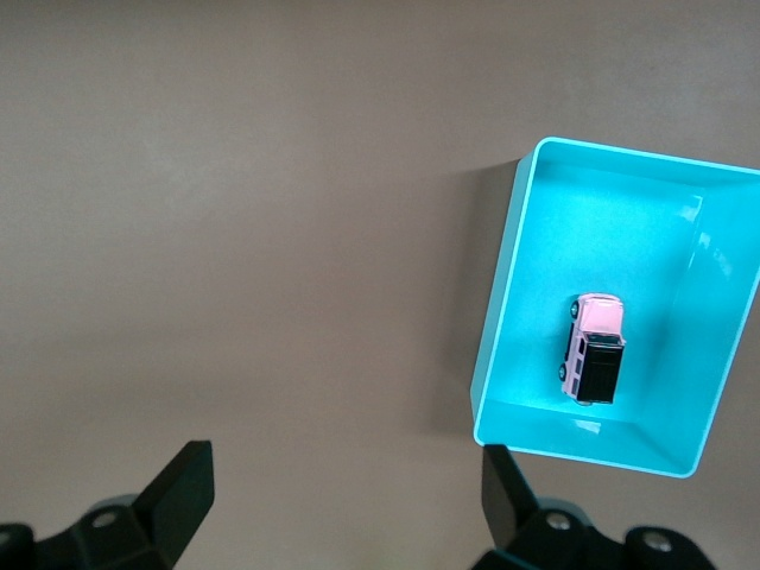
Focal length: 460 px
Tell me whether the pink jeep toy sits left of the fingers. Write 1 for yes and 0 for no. 0
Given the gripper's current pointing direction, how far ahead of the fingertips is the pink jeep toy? 34.2 centimeters.
